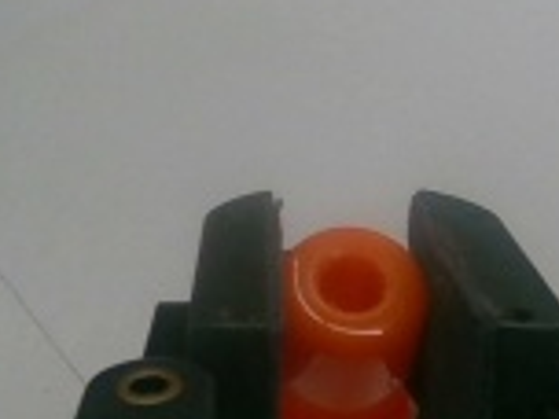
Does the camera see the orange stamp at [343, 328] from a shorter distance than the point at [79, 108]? Yes.
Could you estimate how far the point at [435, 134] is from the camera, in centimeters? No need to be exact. Approximately 24 cm.
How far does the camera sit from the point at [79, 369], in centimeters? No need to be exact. Approximately 20 cm.
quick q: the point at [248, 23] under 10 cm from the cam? No.
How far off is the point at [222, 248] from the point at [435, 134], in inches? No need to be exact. Approximately 7 in.
